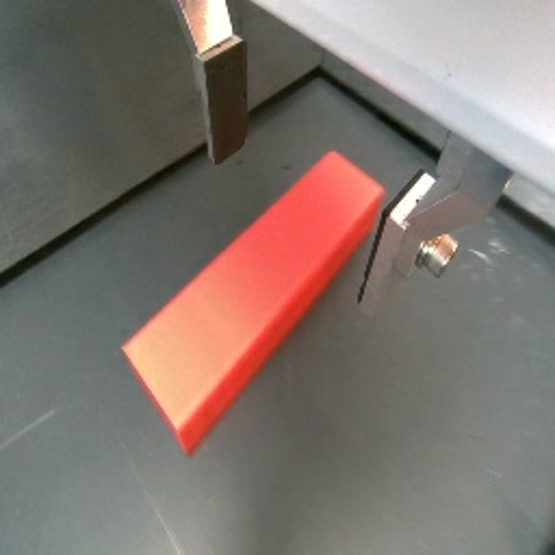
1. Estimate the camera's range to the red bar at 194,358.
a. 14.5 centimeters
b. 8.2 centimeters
a.
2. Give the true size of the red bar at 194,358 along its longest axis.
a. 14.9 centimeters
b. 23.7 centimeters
a.
